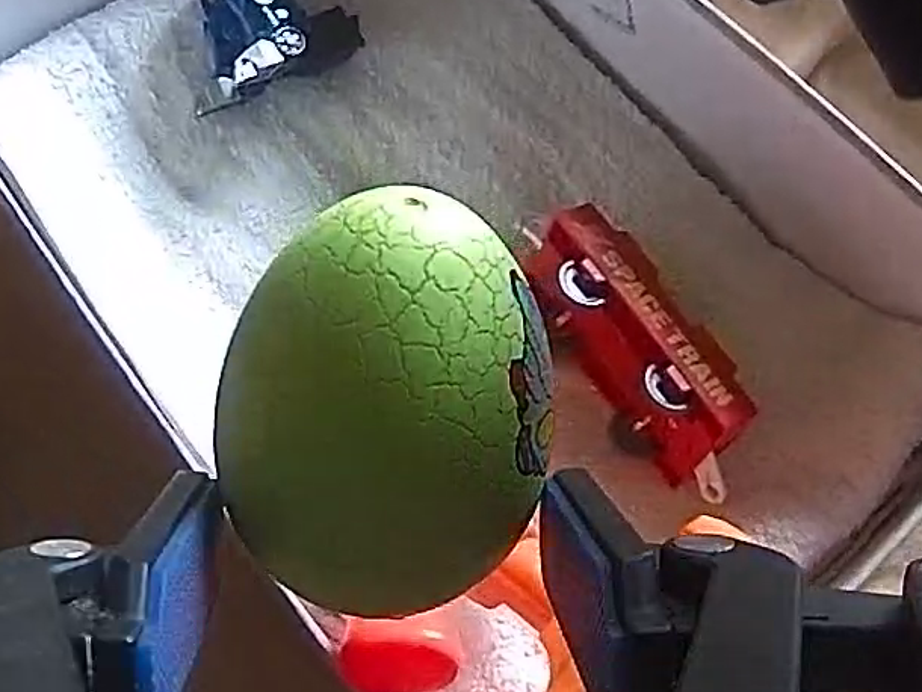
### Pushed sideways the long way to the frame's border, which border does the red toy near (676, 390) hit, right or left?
left

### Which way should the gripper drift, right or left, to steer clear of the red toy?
left

